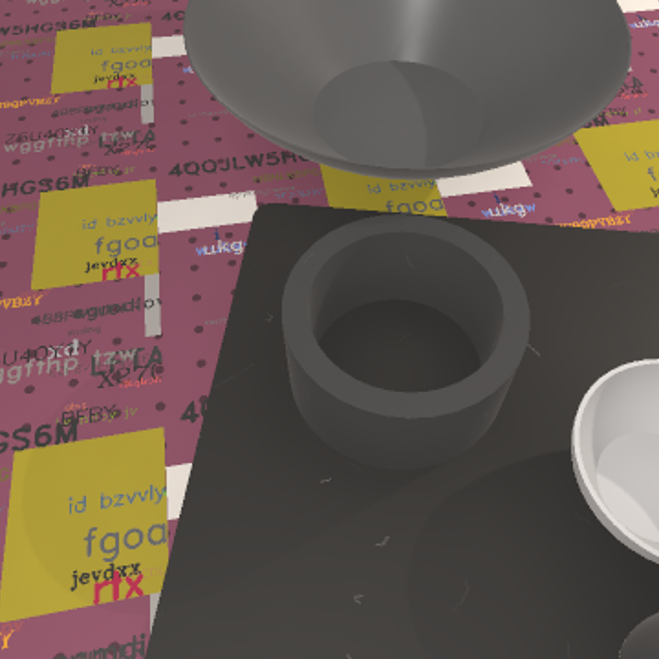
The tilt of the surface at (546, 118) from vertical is 48°.
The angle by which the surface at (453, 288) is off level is 90°.
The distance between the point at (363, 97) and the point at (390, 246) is 14.5 cm.
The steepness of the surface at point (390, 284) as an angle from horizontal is 90°.
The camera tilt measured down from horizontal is 57°.
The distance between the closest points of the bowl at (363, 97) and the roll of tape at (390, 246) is 1.6 cm.
